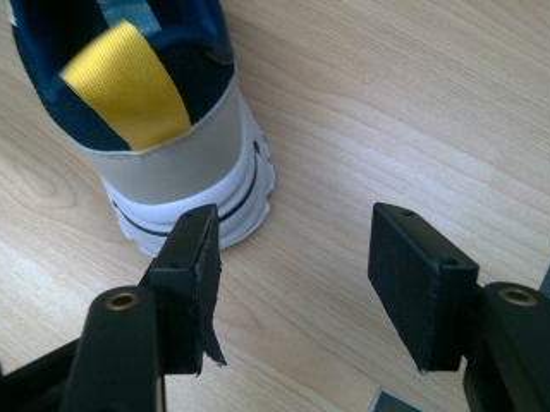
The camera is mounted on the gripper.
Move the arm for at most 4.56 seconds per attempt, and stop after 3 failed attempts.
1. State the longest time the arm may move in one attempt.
The arm may move for at most 4.56 seconds per attempt.
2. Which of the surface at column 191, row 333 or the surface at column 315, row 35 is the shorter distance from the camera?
surface at column 191, row 333
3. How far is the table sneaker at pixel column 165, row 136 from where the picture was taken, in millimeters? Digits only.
115
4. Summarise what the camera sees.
The back of a shoe with a dark blue upper, a yellow pull tab and a white sole rests on a pale wood-grain surface. Two black gripper jaws reach in from the bottom of the view, spread apart. Small parts of other dark objects show at the right and bottom edges.
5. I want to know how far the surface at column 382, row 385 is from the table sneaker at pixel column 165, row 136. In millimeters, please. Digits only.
144
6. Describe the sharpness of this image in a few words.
Slightly soft and grainy.
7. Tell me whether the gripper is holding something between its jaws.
No, the gap between the jaws is empty.
